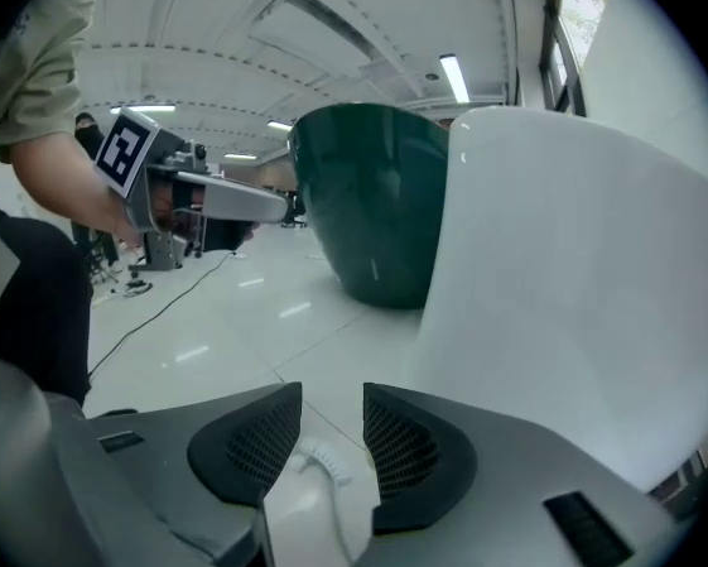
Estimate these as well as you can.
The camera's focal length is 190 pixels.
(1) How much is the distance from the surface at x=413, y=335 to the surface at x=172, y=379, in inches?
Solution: approx 34.5 inches
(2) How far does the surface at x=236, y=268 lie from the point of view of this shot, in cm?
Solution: Roughly 153.7 centimeters from the viewpoint.
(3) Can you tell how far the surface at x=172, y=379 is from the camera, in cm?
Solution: It's about 39.2 centimeters away.
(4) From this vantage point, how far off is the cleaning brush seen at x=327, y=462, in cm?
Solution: Close to 28.3 centimeters.
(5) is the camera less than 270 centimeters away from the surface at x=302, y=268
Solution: yep
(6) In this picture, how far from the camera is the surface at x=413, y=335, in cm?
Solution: It's 77.1 centimeters away.
